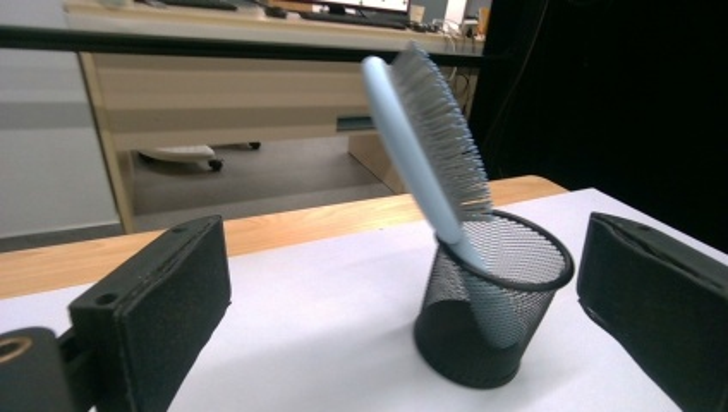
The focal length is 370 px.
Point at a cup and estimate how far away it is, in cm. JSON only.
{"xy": [483, 306], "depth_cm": 22.6}
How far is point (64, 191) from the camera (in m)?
1.146
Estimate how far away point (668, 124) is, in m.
1.124
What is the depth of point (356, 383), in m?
0.251
